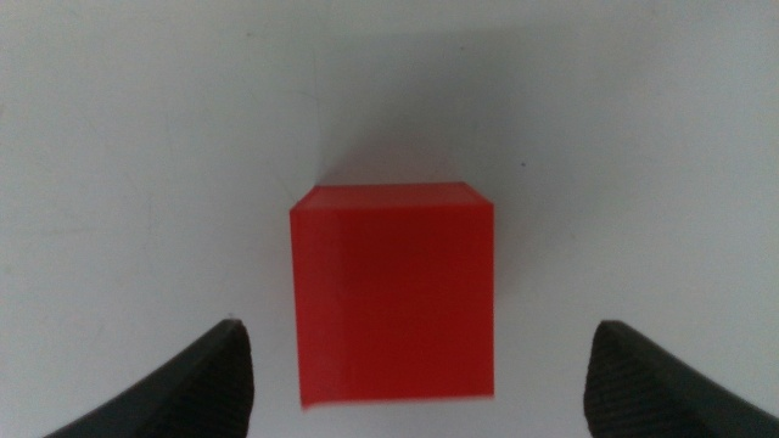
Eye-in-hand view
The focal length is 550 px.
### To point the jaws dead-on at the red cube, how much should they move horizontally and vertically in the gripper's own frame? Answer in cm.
left: 0, then up: 1

